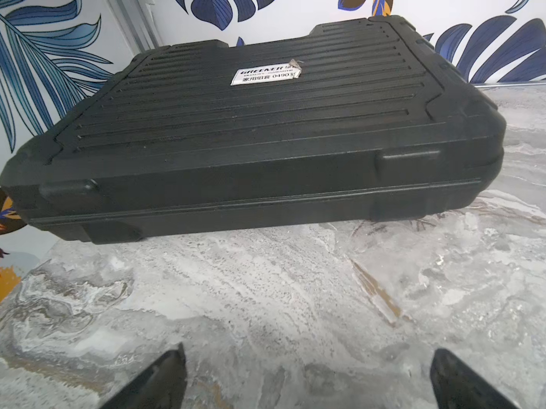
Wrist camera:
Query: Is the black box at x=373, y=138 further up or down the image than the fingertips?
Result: Up.
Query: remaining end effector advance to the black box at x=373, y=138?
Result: About 3.8 inches.
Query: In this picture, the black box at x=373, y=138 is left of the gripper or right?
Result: Right.
